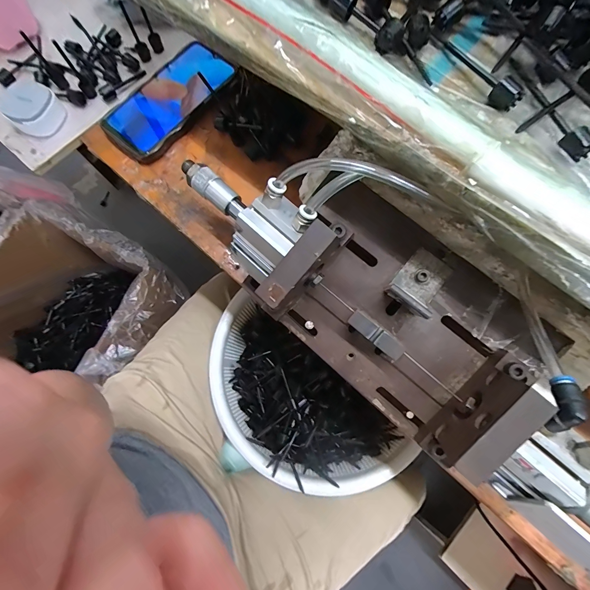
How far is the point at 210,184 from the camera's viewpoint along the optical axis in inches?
10.41

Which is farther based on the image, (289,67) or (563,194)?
(289,67)

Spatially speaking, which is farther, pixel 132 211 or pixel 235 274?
pixel 132 211

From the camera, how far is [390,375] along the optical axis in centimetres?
27.1

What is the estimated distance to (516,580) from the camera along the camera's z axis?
698mm

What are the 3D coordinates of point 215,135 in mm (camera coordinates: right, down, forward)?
(-95, -190, 360)

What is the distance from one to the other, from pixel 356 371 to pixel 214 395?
265 millimetres

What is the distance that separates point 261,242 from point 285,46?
13.3 cm

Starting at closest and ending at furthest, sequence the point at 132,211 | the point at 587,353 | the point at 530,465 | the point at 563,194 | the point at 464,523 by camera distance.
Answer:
the point at 563,194 < the point at 530,465 < the point at 587,353 < the point at 464,523 < the point at 132,211

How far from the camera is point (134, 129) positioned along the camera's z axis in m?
0.346

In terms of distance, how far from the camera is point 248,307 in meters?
0.516

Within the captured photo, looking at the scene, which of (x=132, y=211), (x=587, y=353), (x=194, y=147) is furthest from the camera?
(x=132, y=211)

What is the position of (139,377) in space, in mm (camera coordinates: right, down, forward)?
(-218, 115, 424)

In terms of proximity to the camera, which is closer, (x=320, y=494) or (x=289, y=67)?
(x=289, y=67)

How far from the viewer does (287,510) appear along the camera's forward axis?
15.76 inches

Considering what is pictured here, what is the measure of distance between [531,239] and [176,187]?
33.3 cm

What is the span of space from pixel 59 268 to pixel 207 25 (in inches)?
24.79

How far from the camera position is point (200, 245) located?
33.0 cm

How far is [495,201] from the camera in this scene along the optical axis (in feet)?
0.590

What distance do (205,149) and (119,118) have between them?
0.103 metres

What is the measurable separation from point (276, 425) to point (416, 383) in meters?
0.250

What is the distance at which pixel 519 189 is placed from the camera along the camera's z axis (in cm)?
17.3

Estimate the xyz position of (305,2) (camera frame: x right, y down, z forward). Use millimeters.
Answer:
(8, -206, 214)
